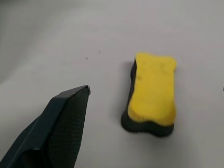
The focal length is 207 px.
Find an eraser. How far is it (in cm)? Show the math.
Pixel: (151, 95)
Edge pixels: (130, 91), (173, 98)
Span in pixels = √((173 − 130)² + (98 − 91)²) = 44 px
Physical span ≈ 3.2 cm
Distance from the camera = focal length × physical span / span in pixels = 207 × 3.2 / 44 = 15.1 cm
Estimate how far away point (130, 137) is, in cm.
13.5
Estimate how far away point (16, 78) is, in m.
0.158
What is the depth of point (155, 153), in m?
0.129
